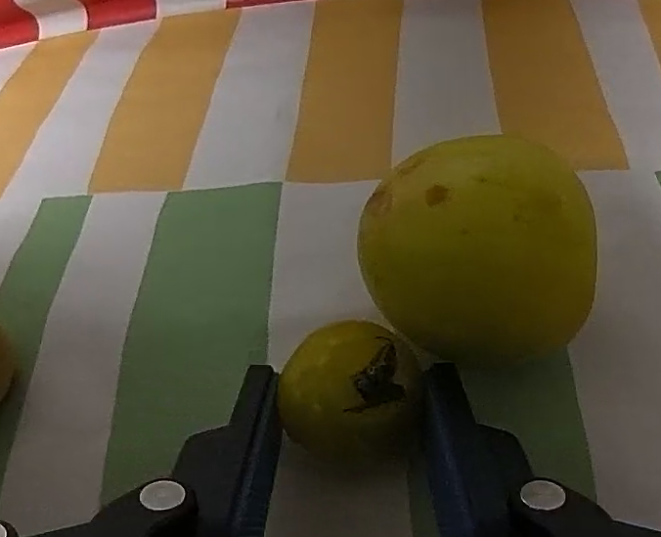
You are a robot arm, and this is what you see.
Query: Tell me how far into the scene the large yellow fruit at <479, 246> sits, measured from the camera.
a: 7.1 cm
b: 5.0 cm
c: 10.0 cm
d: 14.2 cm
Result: c
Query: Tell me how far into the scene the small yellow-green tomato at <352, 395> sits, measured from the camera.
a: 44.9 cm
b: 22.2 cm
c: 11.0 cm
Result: c
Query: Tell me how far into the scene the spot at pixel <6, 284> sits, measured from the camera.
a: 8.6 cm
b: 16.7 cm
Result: b
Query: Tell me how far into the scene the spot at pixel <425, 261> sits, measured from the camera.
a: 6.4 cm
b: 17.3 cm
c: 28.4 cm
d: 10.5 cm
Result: d
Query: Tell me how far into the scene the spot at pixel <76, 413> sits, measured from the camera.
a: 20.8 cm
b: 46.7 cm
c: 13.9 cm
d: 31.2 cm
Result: c
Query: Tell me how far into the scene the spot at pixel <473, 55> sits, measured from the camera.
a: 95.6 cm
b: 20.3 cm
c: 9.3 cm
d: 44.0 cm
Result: b
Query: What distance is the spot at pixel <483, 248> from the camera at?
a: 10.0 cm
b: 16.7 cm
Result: a
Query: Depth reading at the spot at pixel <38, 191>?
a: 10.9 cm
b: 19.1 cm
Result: b
